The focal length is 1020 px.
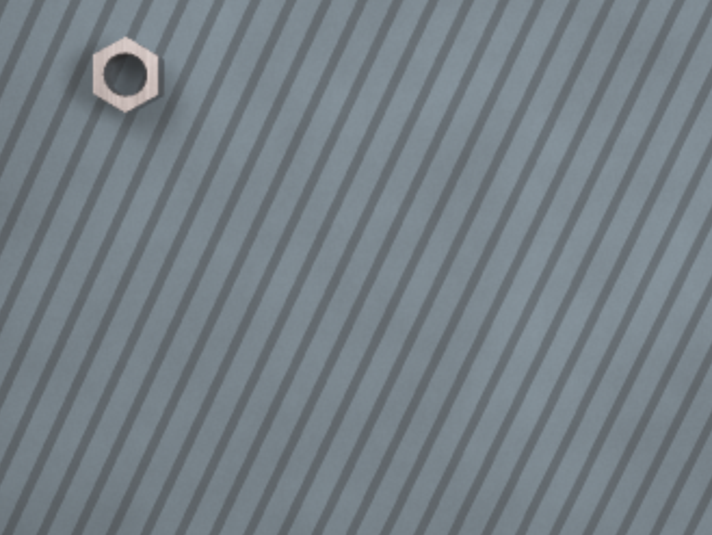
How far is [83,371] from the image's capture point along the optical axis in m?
0.270

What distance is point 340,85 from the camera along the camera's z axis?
261 mm

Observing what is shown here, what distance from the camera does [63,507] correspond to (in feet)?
0.900

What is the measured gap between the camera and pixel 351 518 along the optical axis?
0.902ft

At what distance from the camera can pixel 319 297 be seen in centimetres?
26.8

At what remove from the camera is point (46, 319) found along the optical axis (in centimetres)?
26.8

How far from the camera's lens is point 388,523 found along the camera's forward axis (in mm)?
275

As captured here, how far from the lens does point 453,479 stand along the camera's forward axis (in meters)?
0.273

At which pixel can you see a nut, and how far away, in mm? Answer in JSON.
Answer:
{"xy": [107, 66], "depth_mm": 254}
